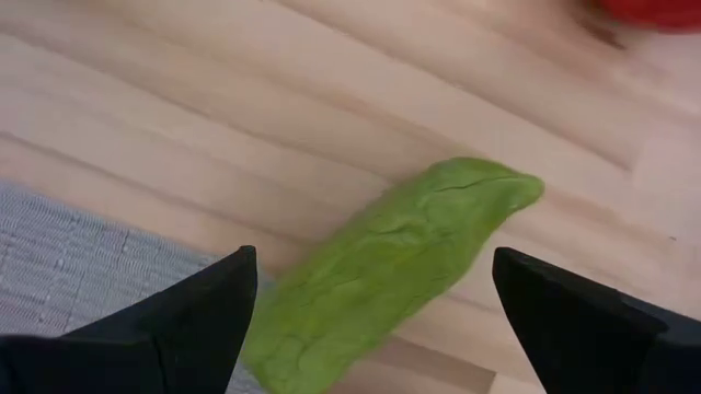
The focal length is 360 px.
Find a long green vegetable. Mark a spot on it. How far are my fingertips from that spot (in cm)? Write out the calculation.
Where the fingertips would meet: at (383, 260), depth ≈ 10.9 cm
Long green vegetable: at (383, 268), depth ≈ 14.3 cm
Forward = object depth − fingertip depth = 14.3 − 10.9 = 3.4 cm
Right of the fingertips ≈ 0.4 cm
Down from the fingertips ≈ 0.9 cm
Straight-line distance = √(forward² + right² + down²) = √(3.4² + 0.4² + 0.9²) = 3.5 cm
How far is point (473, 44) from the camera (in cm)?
15.9
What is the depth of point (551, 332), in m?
0.08
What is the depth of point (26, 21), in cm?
14.0
